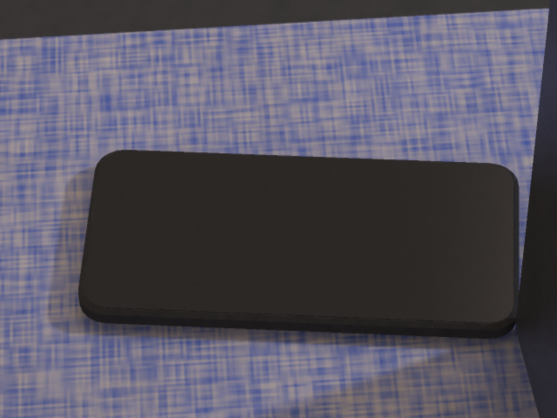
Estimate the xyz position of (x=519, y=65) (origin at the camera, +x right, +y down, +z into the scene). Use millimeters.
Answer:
(91, -54, 912)

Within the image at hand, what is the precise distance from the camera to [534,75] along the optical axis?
0.909 metres

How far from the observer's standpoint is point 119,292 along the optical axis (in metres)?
0.839

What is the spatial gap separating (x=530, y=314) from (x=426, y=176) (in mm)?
85

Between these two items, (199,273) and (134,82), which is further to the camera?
(134,82)

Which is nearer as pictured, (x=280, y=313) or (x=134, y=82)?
(x=280, y=313)

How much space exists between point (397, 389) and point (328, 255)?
0.057 meters

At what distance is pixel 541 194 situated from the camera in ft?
2.485

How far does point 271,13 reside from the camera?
70.32 inches

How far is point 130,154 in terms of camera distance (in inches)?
34.53

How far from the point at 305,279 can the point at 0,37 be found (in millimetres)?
971

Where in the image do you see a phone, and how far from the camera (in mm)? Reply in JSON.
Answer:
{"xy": [302, 244], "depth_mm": 851}

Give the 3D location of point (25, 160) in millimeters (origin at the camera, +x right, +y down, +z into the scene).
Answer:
(-93, -18, 887)

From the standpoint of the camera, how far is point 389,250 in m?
0.848

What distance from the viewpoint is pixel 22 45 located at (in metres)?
0.922

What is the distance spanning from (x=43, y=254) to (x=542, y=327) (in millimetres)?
187

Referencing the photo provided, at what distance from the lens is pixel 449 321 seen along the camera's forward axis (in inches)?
32.65

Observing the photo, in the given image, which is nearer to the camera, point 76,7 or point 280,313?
point 280,313
